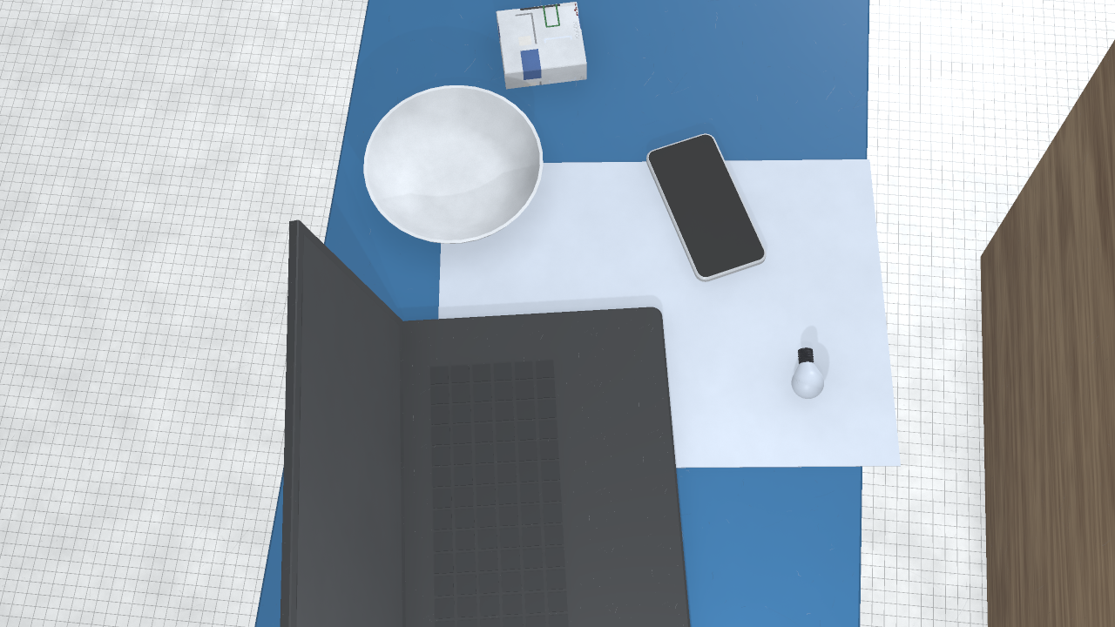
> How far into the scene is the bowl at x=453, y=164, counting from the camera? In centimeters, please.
Approx. 134 cm
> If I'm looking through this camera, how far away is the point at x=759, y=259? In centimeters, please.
Approx. 129 cm
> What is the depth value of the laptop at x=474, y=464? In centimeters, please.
Approx. 122 cm
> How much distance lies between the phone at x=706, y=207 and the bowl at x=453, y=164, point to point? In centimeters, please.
Approx. 25 cm
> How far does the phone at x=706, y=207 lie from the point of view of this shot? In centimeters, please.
Approx. 132 cm
